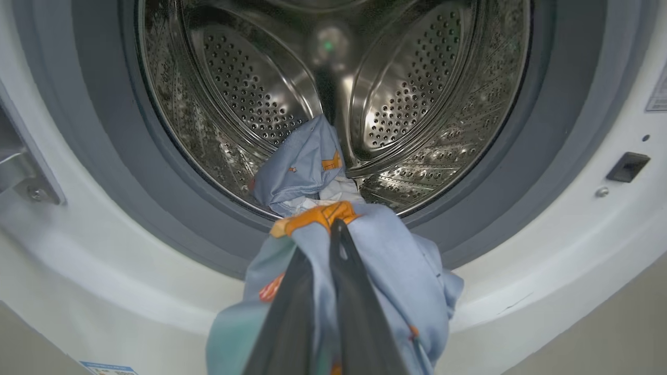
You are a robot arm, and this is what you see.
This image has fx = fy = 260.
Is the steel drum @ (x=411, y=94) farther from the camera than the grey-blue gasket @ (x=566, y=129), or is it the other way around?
the steel drum

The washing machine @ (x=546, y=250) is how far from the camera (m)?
0.209m

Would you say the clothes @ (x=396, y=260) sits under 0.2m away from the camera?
yes

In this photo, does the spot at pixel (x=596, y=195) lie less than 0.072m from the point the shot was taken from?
no

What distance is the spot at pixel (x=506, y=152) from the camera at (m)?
0.196m

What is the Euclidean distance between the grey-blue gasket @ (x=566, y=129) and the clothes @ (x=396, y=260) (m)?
0.147m

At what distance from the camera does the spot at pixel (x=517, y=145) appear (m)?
0.186m

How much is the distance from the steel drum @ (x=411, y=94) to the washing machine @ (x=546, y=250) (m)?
0.359m

